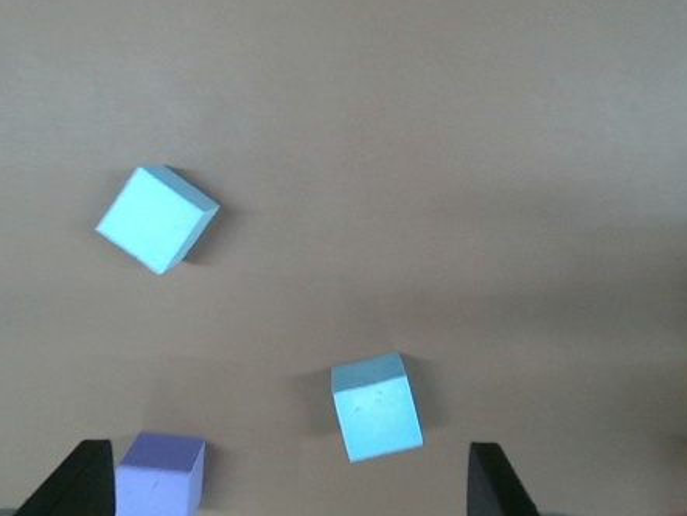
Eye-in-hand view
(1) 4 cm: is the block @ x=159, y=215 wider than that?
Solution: yes
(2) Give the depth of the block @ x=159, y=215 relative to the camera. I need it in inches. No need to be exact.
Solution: about 18 in
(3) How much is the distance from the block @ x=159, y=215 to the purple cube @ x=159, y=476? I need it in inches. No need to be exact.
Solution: about 8 in
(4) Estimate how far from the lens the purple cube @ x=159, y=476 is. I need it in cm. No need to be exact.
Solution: about 49 cm
